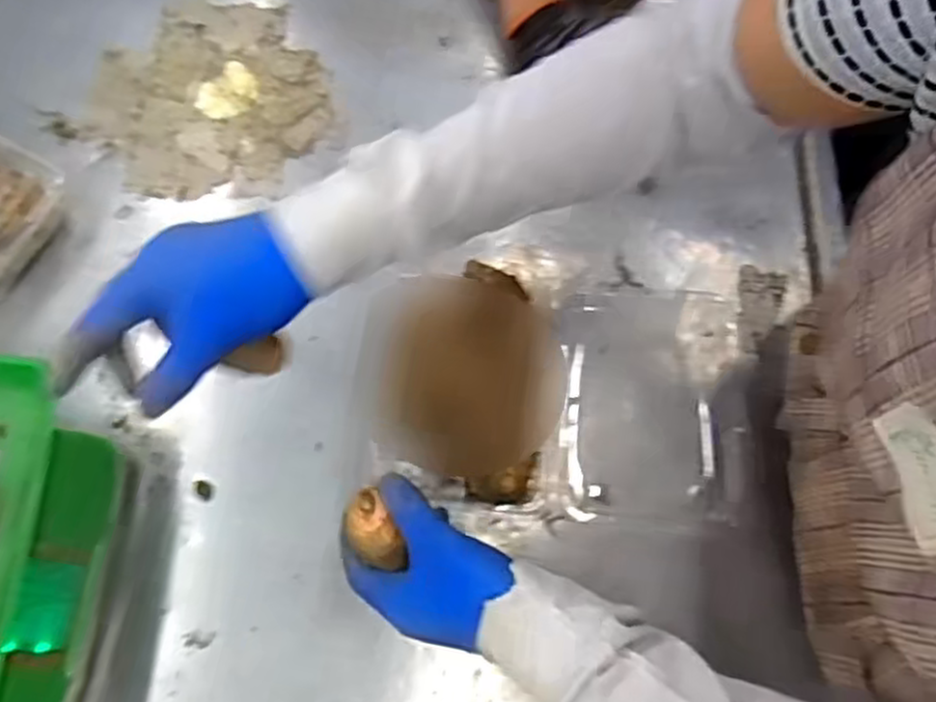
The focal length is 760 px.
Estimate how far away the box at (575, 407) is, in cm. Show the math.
Edges: (374, 354), (736, 356)
Real span: about 27.1 cm
Span in the image = sqrt((736 - 374)^2 + (356 - 354)^2) = 362 px
Distance from the camera = focal length * real span / span in the image = 760 * 27.1 / 362 = 56.9 cm
